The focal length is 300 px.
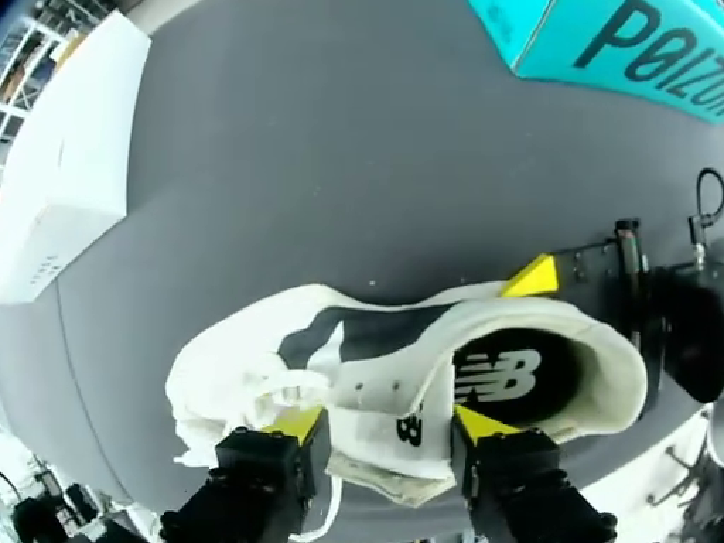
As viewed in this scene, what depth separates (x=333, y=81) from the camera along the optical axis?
0.211 meters

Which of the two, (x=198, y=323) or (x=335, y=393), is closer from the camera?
(x=335, y=393)

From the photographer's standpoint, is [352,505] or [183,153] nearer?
[352,505]

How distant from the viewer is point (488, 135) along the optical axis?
0.640 ft

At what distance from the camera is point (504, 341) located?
155mm

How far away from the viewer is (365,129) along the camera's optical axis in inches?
8.13

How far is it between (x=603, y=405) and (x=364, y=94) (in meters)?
0.256

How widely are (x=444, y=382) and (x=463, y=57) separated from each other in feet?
0.828

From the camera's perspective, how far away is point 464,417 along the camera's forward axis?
0.088m

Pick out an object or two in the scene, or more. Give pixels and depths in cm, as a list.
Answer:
- tongue (379,433): 10.0 cm

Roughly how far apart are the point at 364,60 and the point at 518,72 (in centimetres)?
13.0

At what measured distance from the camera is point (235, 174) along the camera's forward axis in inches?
8.62

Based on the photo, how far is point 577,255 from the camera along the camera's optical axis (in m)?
0.143

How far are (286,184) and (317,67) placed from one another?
11.2 centimetres

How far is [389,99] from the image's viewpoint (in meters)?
0.205

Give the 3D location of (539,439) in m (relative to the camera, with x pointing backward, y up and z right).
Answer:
(-0.066, -0.049, 0.051)

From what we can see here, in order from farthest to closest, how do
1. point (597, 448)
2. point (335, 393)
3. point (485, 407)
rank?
1. point (597, 448)
2. point (485, 407)
3. point (335, 393)

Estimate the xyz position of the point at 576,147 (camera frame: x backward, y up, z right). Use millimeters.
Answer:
(-185, 108, 172)
